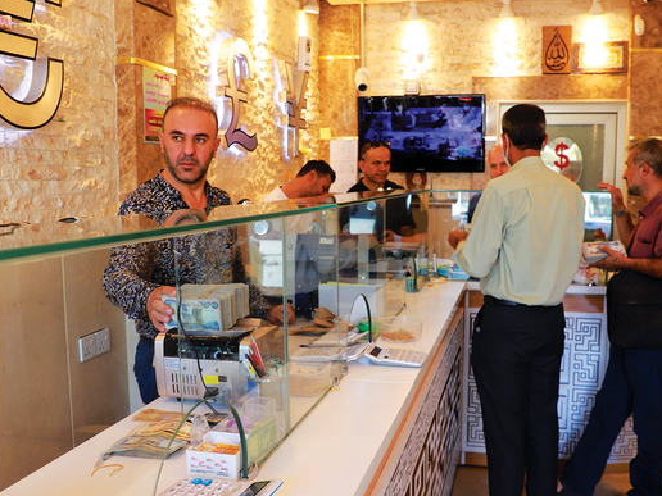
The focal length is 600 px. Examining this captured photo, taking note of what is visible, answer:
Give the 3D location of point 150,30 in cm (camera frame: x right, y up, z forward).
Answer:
(-96, 116, 326)

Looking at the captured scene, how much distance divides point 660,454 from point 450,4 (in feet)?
16.0

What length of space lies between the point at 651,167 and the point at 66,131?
8.84ft

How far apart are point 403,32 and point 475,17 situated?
2.45 feet

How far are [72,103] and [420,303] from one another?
73.4 inches

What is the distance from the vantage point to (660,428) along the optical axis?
8.96 feet

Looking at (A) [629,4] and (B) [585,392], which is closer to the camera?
(B) [585,392]

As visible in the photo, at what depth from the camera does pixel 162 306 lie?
1446mm

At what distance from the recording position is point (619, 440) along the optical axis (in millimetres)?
3299

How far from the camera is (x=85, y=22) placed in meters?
2.89

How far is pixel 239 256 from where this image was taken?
1340 millimetres

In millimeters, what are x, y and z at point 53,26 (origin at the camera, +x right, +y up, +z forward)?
(-1205, 965, 2681)

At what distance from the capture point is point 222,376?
4.33ft

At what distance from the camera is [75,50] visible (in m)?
2.84

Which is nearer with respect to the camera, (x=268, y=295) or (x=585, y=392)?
(x=268, y=295)

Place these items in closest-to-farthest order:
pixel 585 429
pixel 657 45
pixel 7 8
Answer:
pixel 7 8 < pixel 585 429 < pixel 657 45

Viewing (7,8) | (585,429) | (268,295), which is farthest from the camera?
(585,429)

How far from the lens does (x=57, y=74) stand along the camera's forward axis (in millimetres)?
2672

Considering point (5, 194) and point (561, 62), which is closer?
point (5, 194)

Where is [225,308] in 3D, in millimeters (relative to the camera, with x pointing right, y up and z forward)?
(-224, -128, 1295)

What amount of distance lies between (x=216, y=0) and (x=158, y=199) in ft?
8.16

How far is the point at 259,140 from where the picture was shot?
500cm

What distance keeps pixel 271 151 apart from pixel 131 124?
2207 millimetres
